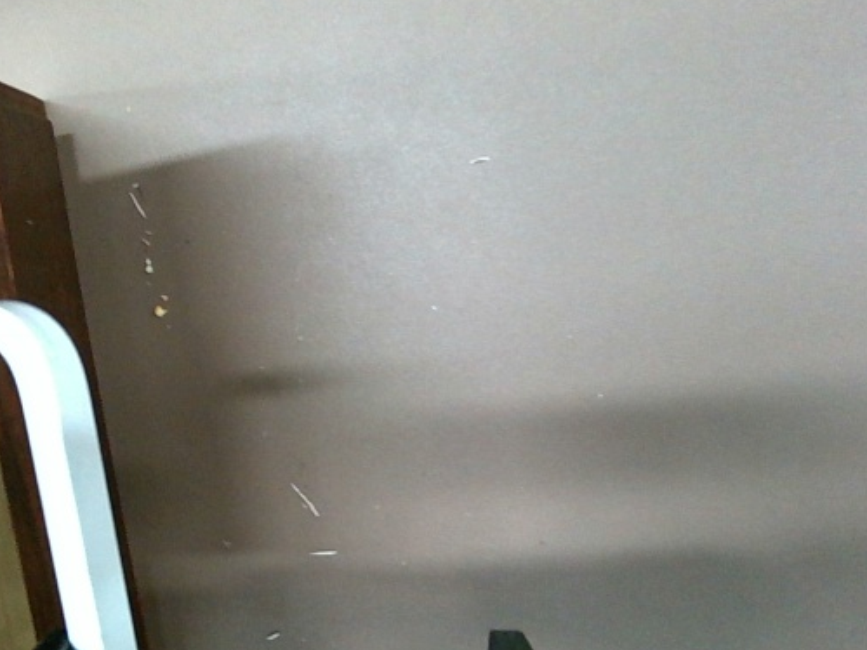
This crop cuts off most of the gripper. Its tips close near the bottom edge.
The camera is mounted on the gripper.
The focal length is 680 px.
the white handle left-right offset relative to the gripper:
Left by 4.7cm
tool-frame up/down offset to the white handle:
Up by 7.3cm
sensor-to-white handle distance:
13.0cm
